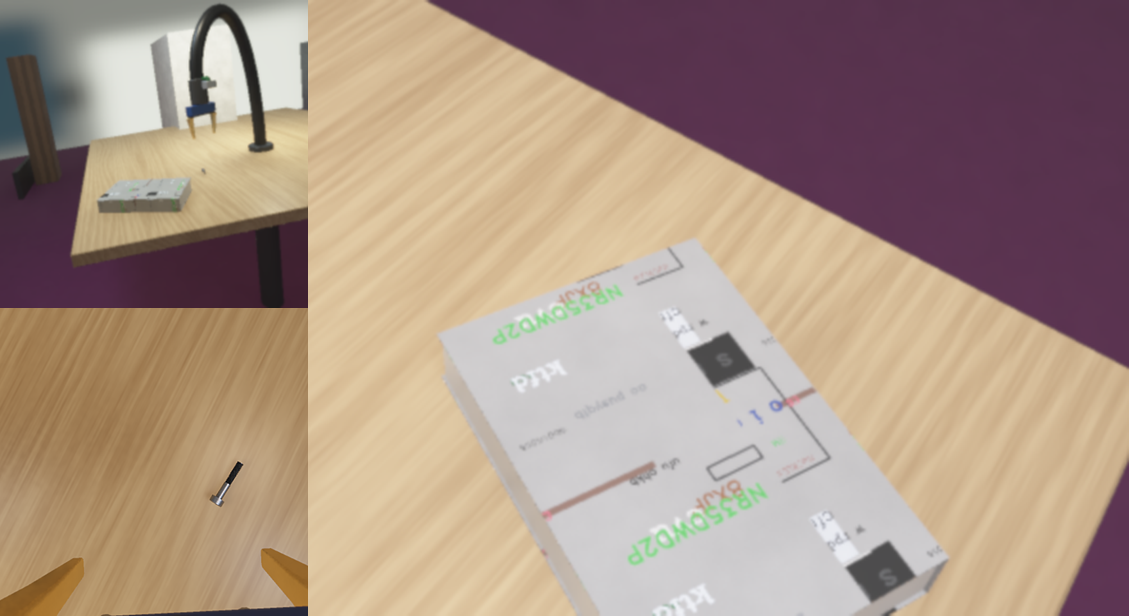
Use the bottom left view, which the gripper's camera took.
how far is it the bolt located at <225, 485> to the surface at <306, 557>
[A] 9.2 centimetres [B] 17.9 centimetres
A
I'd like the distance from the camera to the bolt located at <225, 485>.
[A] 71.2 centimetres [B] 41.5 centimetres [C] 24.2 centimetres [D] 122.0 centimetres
C
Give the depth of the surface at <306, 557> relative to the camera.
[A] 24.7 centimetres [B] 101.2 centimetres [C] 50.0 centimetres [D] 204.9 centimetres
A
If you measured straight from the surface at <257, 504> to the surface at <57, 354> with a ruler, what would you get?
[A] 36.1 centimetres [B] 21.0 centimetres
B
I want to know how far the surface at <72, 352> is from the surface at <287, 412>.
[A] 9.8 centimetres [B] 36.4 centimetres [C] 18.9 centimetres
C
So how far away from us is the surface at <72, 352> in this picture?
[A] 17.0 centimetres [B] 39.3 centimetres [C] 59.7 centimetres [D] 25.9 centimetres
D
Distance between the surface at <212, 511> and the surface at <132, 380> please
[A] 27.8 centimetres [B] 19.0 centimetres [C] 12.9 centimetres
C
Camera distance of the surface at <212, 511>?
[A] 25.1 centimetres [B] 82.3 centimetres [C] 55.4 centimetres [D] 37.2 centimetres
A
